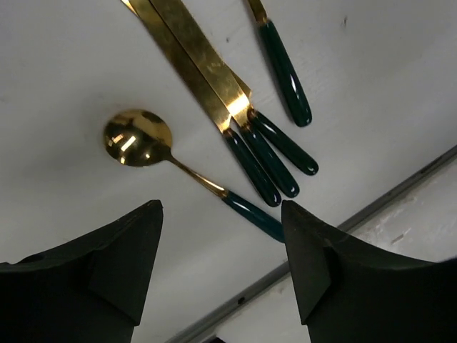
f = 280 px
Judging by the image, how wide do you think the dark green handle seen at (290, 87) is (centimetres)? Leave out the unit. 1.3
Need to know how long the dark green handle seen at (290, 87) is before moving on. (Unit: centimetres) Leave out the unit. 7.7
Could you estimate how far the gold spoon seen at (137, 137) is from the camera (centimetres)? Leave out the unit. 18.2
